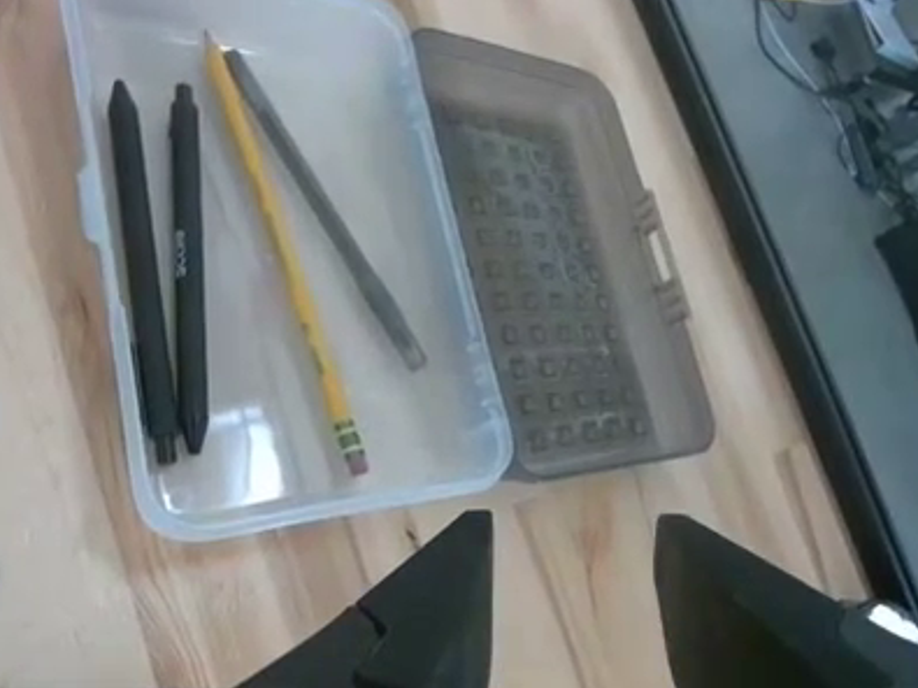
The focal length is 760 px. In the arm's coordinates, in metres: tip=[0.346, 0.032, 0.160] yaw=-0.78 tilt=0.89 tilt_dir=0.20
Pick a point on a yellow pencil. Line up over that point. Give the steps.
Yellow pencil: pixel (284, 254)
Spot straight below the gripper: (229, 616)
Error right in the picture ≈ 0.001 m
Error up in the picture ≈ 0.135 m
Picture right, in the arm's axes = (cos(yaw), sin(yaw)) = (cos(-0.78), sin(-0.78)) = (0.711, -0.703)
Picture up, in the arm's axes = (-sin(yaw), cos(yaw)) = (0.703, 0.711)
Move = error right × picture right + error up × picture up = 0.001 × (0.711, -0.703) + 0.135 × (0.703, 0.711) = (0.096, 0.095) m
Goal = tip + move = (0.346, 0.032) + (0.096, 0.095) = (0.442, 0.127) m
Length of the move = √(0.096² + 0.095²) = 0.135 m
Already lined up (within 0.02 m)? 0.135 ≥ 0.02, so no
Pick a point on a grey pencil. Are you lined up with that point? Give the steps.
Grey pencil: pixel (335, 226)
Spot straight below the gripper: (229, 616)
Error right in the picture ≈ 0.021 m
Error up in the picture ≈ 0.155 m
Picture right, in the arm's axes = (cos(yaw), sin(yaw)) = (cos(-0.78), sin(-0.78)) = (0.711, -0.703)
Picture up, in the arm's axes = (-sin(yaw), cos(yaw)) = (0.703, 0.711)
Move = error right × picture right + error up × picture up = 0.021 × (0.711, -0.703) + 0.155 × (0.703, 0.711) = (0.124, 0.095) m
Goal = tip + move = (0.346, 0.032) + (0.124, 0.095) = (0.470, 0.127) m
Length of the move = √(0.124² + 0.095²) = 0.156 m
Lined up (within 0.02 m)? 0.156 ≥ 0.02, so no
